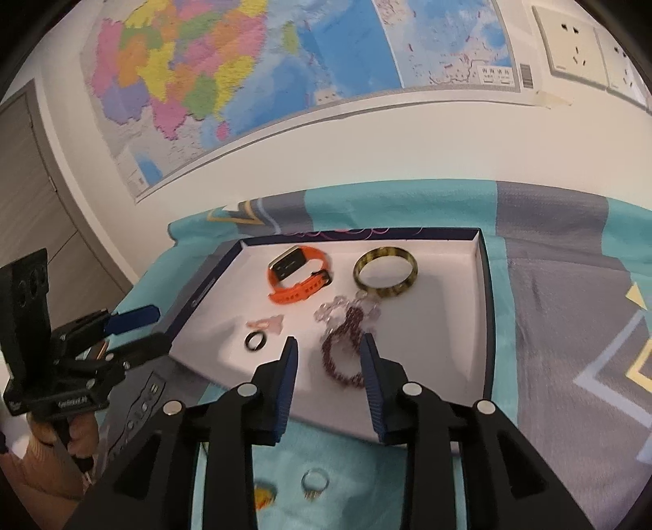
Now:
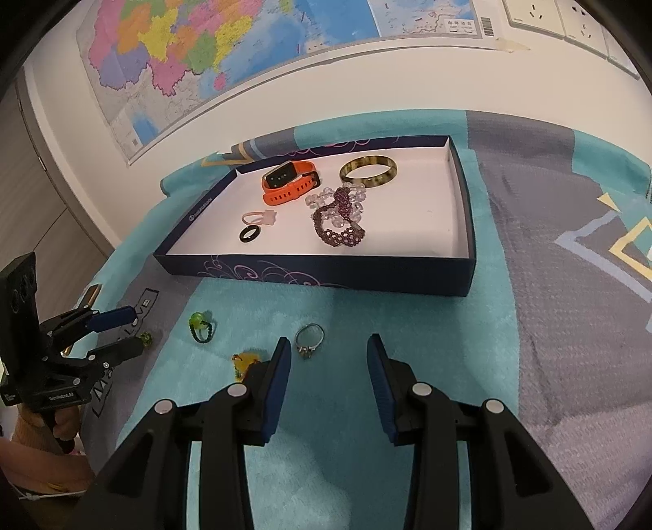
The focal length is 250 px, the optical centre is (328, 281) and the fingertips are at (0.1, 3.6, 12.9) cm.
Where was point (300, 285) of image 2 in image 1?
[305, 426]
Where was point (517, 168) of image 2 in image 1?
[549, 268]
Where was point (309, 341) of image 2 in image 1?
[315, 483]
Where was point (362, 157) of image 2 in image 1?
[379, 248]
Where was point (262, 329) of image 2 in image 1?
[269, 461]
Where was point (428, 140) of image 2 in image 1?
[455, 232]
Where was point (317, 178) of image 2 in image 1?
[328, 275]
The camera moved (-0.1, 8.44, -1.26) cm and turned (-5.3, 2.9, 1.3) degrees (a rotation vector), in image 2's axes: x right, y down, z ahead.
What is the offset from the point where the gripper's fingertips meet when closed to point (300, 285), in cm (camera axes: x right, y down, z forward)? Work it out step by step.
Match in image 1: (305, 426)
Lens distortion: too large to triangulate
Depth by eye ≈ 17.6 cm
Right of the camera = (x - centre x) × depth / focal length = (300 - 328) × 17.6 / 250 = -2.0 cm
Down from the camera = (y - centre y) × depth / focal length = (285 - 281) × 17.6 / 250 = 0.3 cm
Offset = (right, down, depth) - fingertips = (-2.0, 0.3, 17.6) - (0.1, 3.6, 12.9) = (-2.1, -3.3, 4.7) cm
Is that point where the fingertips would close? no
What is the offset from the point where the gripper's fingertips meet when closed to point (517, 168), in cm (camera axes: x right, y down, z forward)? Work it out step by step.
Match in image 1: (549, 268)
Lens distortion: too large to triangulate
Depth by eye ≈ 18.8 cm
Right of the camera ≈ 20.1 cm
Down from the camera ≈ -12.0 cm
Offset = (right, down, depth) - fingertips = (20.1, -12.0, 18.8) - (0.1, 3.6, 12.9) = (20.0, -15.6, 5.9) cm
Is that point where the fingertips would close? no
